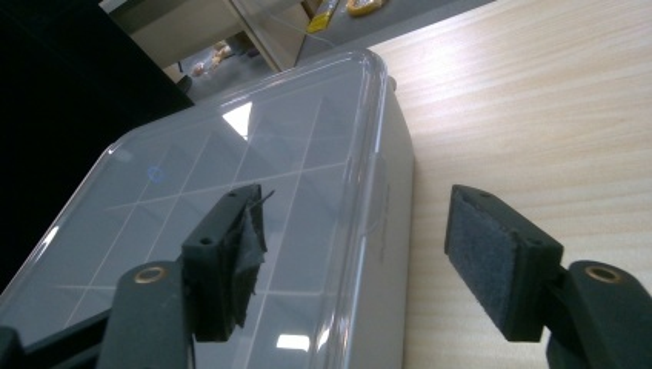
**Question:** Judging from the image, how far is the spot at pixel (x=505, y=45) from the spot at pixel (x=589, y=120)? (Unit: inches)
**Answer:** 4.0 inches

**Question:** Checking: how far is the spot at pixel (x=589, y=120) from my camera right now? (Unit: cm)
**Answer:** 20.6 centimeters

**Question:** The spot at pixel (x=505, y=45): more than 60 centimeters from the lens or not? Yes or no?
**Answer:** no

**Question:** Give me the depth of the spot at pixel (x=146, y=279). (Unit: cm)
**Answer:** 6.5 centimeters

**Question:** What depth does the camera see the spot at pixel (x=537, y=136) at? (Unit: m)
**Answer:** 0.218 meters

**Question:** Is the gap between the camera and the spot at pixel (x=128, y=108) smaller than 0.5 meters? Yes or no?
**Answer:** no

